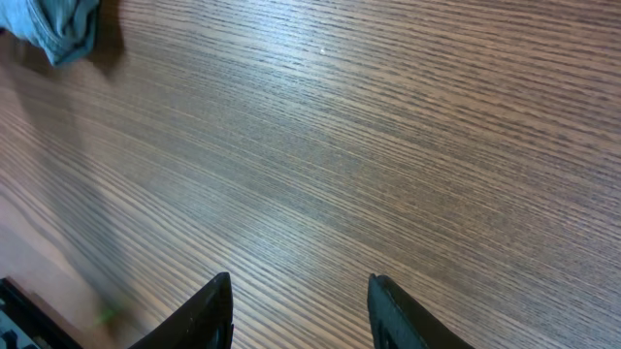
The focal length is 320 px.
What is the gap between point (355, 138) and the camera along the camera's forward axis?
0.178m

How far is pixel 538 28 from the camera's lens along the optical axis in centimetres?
13.6

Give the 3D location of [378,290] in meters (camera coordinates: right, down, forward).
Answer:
(0.019, 0.032, 0.085)

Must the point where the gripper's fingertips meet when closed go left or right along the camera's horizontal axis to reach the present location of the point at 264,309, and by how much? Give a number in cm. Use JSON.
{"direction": "left", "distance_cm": 3.1}

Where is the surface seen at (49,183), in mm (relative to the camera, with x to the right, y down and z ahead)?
(-267, 11, 321)

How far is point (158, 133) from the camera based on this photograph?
24.2 cm

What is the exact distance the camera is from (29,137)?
12.69 inches

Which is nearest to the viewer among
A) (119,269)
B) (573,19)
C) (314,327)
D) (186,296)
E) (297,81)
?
(573,19)

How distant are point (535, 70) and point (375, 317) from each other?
0.130 metres

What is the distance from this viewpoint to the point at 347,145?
18.0 cm

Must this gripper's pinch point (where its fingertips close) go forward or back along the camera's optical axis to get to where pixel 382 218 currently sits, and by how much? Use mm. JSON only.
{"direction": "forward", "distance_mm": 83}

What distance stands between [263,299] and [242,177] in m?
0.088

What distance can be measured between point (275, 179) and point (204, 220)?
7.2cm

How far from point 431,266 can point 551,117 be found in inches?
3.61

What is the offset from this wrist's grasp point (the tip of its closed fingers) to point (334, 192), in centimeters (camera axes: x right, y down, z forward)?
(1.6, -2.3, 9.3)

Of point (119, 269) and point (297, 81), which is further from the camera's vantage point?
point (119, 269)

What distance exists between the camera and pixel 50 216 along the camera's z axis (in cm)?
33.0

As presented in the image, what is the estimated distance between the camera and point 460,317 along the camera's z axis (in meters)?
0.168

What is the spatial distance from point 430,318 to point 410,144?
0.113 meters

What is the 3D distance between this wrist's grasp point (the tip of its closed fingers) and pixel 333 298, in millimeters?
115

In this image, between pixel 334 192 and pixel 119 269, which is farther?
pixel 119 269

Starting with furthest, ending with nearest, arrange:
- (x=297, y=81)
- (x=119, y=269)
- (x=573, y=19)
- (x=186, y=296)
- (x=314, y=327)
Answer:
(x=119, y=269) > (x=186, y=296) > (x=314, y=327) > (x=297, y=81) > (x=573, y=19)

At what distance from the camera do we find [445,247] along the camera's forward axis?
0.166 metres

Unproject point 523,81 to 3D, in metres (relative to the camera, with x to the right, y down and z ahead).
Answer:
(0.098, -0.041, 0.141)

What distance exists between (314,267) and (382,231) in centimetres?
5.2

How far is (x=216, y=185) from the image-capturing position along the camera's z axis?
226mm

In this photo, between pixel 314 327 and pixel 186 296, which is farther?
pixel 186 296
